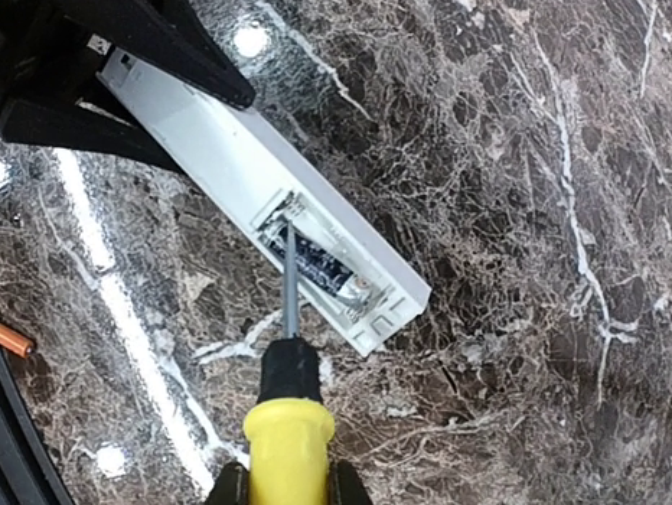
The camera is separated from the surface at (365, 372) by 253 millimeters.
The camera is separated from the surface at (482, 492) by 260 millimeters.
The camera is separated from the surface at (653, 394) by 272 millimeters.
